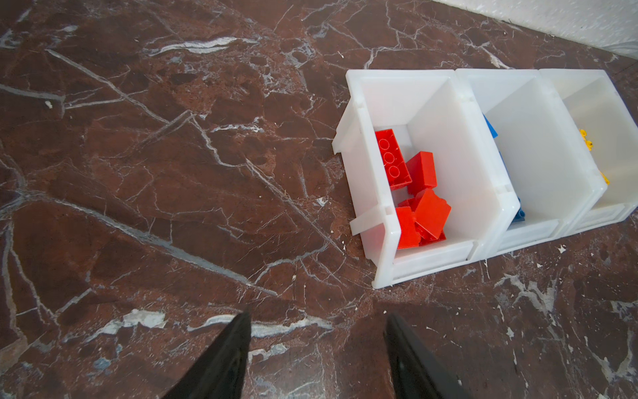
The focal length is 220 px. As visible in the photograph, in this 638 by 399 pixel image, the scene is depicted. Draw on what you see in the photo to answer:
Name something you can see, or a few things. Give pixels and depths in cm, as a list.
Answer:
- red bin (449, 155): 24.1 cm

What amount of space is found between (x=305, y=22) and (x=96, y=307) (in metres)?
0.379

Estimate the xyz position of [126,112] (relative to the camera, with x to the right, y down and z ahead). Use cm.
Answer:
(-19.8, -8.2, 23.1)

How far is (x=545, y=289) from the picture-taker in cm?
27.6

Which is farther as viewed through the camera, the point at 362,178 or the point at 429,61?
the point at 429,61

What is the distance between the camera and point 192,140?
237mm

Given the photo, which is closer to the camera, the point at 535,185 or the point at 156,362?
the point at 156,362

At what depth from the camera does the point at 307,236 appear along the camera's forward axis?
0.767 ft

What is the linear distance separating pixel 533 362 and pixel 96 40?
0.584 metres

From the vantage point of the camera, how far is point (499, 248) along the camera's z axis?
0.234m

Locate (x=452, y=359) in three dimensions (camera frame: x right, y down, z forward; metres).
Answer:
(0.137, 0.154, 0.229)

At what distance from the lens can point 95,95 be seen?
0.229 metres

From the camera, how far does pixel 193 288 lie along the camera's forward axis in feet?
0.657

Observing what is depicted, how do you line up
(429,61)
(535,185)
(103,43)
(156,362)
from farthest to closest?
(429,61) → (535,185) → (103,43) → (156,362)

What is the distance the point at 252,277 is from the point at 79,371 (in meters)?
0.137

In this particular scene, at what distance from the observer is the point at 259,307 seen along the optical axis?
207 mm

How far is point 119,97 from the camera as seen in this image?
0.768 ft

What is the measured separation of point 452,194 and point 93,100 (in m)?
0.384
